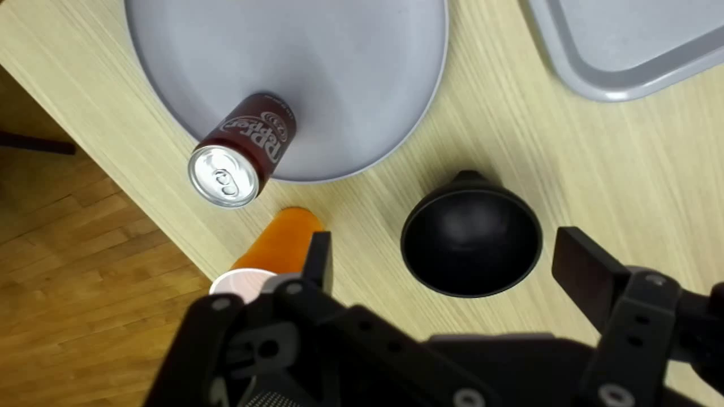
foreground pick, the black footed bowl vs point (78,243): the black footed bowl
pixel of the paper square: no paper square in this image
